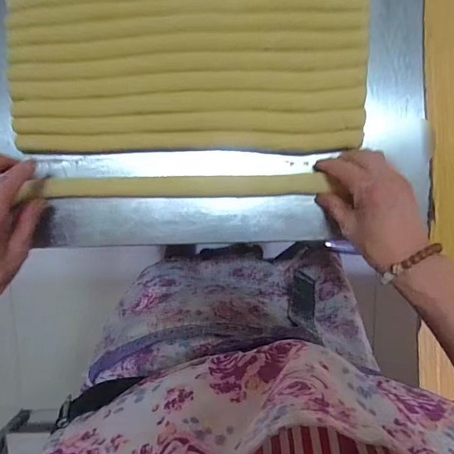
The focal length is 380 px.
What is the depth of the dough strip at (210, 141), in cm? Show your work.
Edge pixels: (16, 145), (361, 141)
True size ≈ 37.0 cm
Size in pixels = √((361 - 16)² + (145 - 141)²) = 345 px
Distance = focal length × true size / size in pixels = 380 × 37.0 / 345 = 40.8 cm
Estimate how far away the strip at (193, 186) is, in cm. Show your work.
Edge pixels: (21, 190), (329, 184)
True size ≈ 34.0 cm
Size in pixels = √((329 - 21)² + (190 - 184)²) = 308 px
Distance = focal length × true size / size in pixels = 380 × 34.0 / 308 = 41.9 cm
